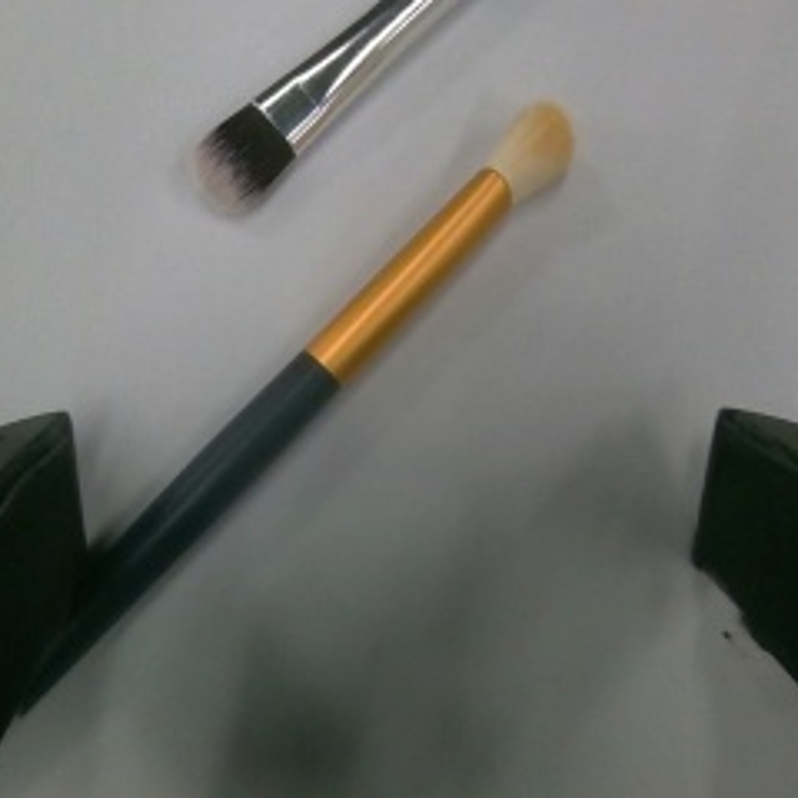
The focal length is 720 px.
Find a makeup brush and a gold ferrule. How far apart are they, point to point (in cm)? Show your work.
Makeup brush: at (527, 164), depth ~ 10.2 cm
Gold ferrule: at (347, 344), depth ~ 9.7 cm
Offset across the image ~ 3.6 cm
Depth offset = 10.2 - 9.7 = 0.5 cm
Distance = sqrt(offset across the image**2 + depth offset**2) = sqrt(3.6**2 + 0.5**2) = 3.6 cm
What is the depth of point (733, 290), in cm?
10.4
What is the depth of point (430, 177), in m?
0.10
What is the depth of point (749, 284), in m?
0.10
